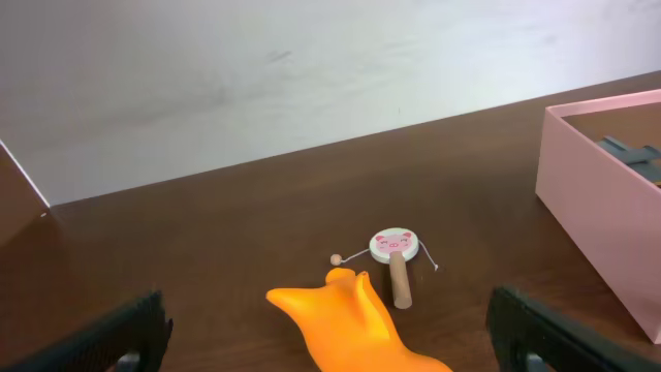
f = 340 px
Q: Teleop check — nudging the hand 5 cm forward, would it still be short of the orange toy? Answer yes or no.
A: yes
Q: Along the tool's up/down axis, how far is the orange toy from the gripper's pointing line (cm)? Reply in plain English.
A: 10.3 cm down relative to the gripper axis.
Q: What lateral offset do the fingertips have to make up to be aligned with the orange toy (cm)? Reply in plain English.
A: Close to 0.5 cm right.
